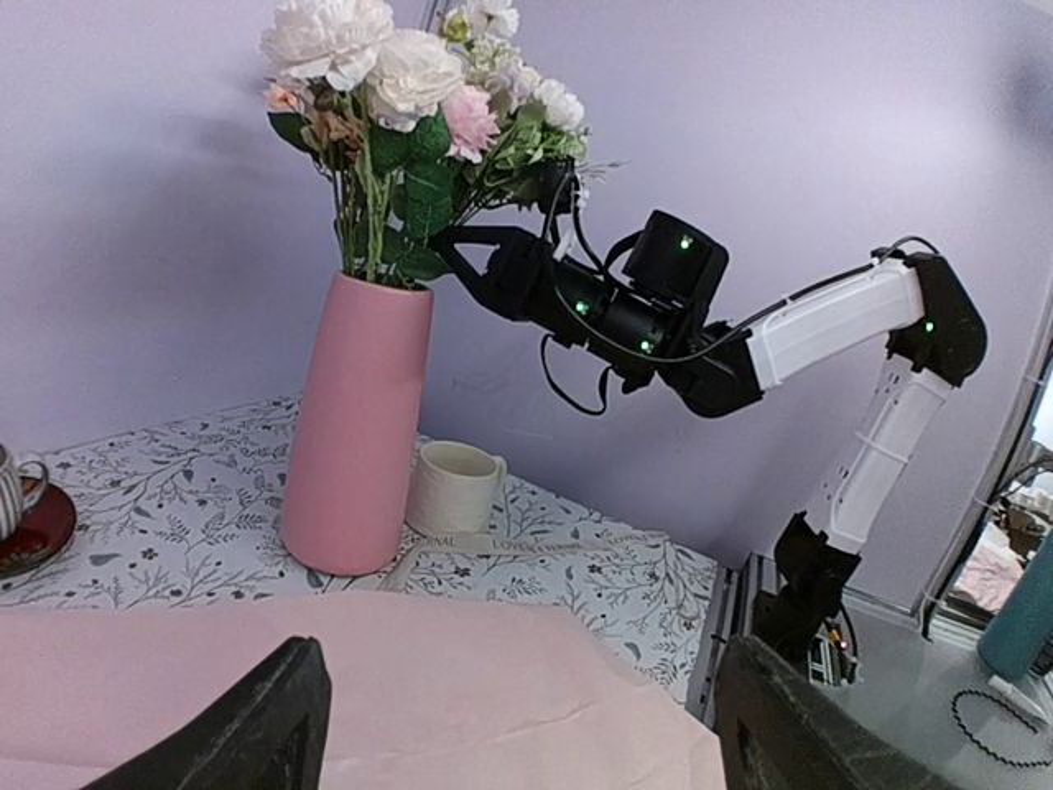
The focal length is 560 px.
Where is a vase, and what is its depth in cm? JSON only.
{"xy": [359, 407], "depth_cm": 44.3}
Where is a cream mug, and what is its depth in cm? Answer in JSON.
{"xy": [454, 484], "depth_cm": 58.0}
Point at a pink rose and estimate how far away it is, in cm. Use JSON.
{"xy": [466, 107], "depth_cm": 36.9}
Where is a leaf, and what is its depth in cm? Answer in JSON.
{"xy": [430, 140], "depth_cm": 36.2}
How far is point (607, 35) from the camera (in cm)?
70.8
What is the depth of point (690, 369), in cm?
41.2
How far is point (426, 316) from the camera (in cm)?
46.0
